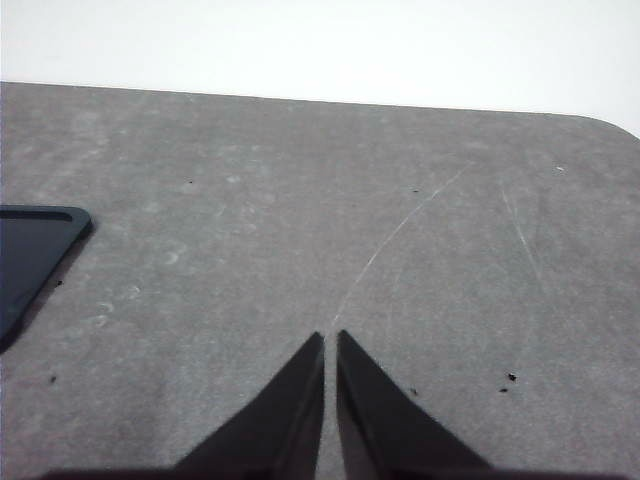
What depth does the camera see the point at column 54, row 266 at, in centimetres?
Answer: The point at column 54, row 266 sits about 31 centimetres away.
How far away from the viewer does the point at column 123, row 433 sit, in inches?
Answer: About 9 inches.
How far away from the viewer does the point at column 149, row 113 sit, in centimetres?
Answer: Close to 59 centimetres.
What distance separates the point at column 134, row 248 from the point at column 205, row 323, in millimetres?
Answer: Approximately 103 millimetres.
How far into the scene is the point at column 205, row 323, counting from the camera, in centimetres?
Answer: That's 29 centimetres.
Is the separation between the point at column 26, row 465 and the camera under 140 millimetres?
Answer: nope
